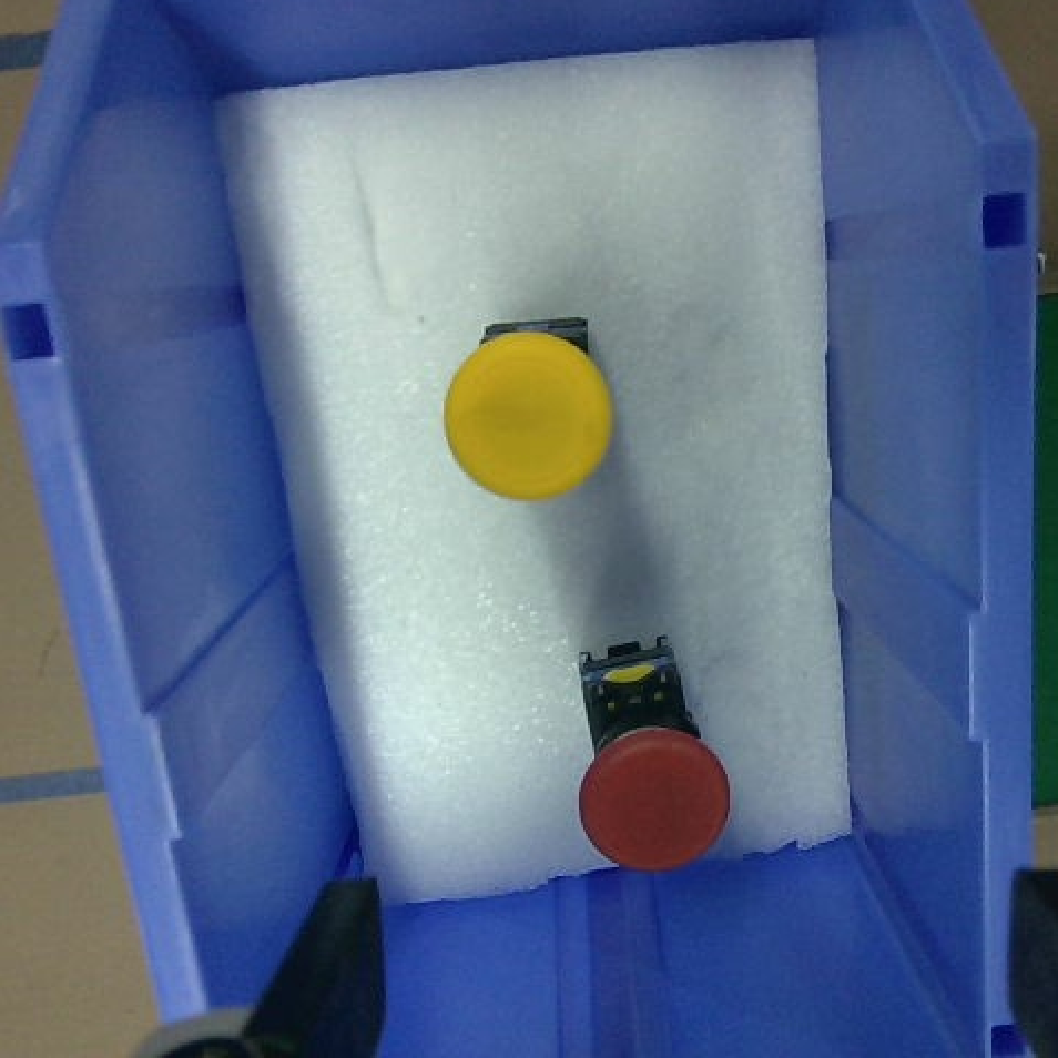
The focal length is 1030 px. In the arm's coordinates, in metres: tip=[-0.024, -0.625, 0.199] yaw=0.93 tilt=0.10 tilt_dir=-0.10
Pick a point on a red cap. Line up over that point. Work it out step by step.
Red cap: pixel (657, 786)
Going straight down, the gripper lands at: (621, 605)
Offset right in the picture: about 0.003 m
Offset up in the picture: about -0.026 m
Picture right, in the arm's axes = (cos(yaw), sin(yaw)) = (cos(0.93), sin(0.93)) = (0.598, 0.802)
Picture up, in the arm's axes = (-sin(yaw), cos(yaw)) = (-0.802, 0.598)
Move = offset right * picture right + offset up * picture up = 0.003 * (0.598, 0.802) + (-0.026) * (-0.802, 0.598) = (0.023, -0.013) m
Target = tip + move = (-0.024, -0.625) + (0.023, -0.013) = (-0.001, -0.638) m
Distance to move = sqrt(0.023^2 + (-0.013)^2) = 0.026 m
Lined up to begin with (within 0.02 m)? 0.026 >= 0.02, so no
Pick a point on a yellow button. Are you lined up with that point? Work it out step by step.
Yellow button: pixel (529, 402)
Going straight down, the gripper lands at: (621, 605)
Offset right in the picture: about -0.024 m
Offset up in the picture: about 0.071 m
Picture right, in the arm's axes = (cos(yaw), sin(yaw)) = (cos(0.93), sin(0.93)) = (0.598, 0.802)
Picture up, in the arm's axes = (-sin(yaw), cos(yaw)) = (-0.802, 0.598)
Move = offset right * picture right + offset up * picture up = -0.024 * (0.598, 0.802) + 0.071 * (-0.802, 0.598) = (-0.071, 0.023) m
Target = tip + move = (-0.024, -0.625) + (-0.071, 0.023) = (-0.095, -0.602) m
Distance to move = sqrt((-0.071)^2 + 0.023^2) = 0.075 m
Lined up (within 0.02 m)? 0.075 >= 0.02, so no
